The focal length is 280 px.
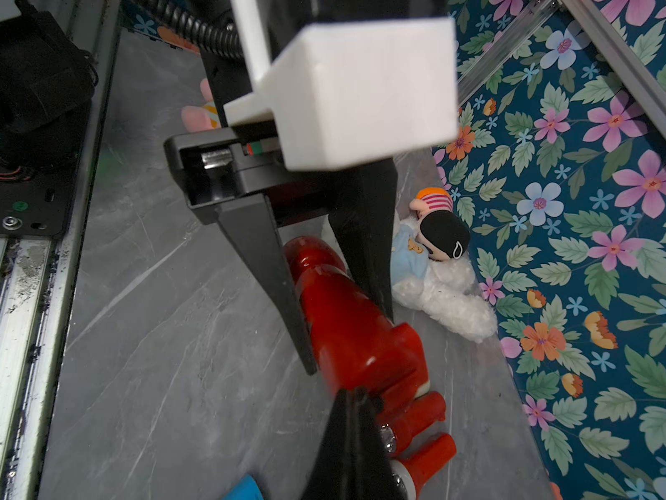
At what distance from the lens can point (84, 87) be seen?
0.27 m

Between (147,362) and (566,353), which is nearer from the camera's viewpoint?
(147,362)

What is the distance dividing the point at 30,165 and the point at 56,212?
0.172 feet

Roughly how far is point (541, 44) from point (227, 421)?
2.852 feet

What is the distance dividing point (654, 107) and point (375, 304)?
621 millimetres

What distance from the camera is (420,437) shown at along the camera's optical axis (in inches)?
16.74

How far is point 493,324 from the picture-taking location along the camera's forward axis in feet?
1.37

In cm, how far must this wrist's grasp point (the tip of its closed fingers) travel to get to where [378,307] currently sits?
4.3

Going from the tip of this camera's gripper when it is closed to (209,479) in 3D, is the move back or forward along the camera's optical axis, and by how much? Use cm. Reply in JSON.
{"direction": "forward", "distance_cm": 19.8}

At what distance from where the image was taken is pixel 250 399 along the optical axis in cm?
33.9

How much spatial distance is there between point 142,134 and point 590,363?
31.98 inches

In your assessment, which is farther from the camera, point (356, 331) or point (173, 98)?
point (173, 98)

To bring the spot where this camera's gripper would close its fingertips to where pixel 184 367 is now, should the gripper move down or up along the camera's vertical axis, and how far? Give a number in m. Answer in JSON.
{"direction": "down", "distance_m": 0.072}

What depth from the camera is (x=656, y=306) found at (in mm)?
420

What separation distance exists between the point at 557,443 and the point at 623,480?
93 mm

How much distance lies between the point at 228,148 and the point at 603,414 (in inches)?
27.39

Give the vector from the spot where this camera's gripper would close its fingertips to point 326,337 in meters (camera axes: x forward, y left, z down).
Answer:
(0.015, 0.007, -0.017)

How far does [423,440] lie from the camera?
0.42 metres

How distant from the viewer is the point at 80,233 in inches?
12.60

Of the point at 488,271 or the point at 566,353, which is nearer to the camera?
the point at 566,353

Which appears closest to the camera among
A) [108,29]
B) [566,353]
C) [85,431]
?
[85,431]

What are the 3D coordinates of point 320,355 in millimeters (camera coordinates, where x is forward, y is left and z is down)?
(113, 4, 39)

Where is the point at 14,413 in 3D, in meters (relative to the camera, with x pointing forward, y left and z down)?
(0.253, 0.270, 0.129)

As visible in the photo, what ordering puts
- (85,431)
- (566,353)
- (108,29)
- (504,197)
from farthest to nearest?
(504,197), (566,353), (108,29), (85,431)

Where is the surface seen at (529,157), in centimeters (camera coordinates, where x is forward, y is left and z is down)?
(59.7, -43.5, -19.1)

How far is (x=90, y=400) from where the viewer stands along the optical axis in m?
0.28

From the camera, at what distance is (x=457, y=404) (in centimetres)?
48.8
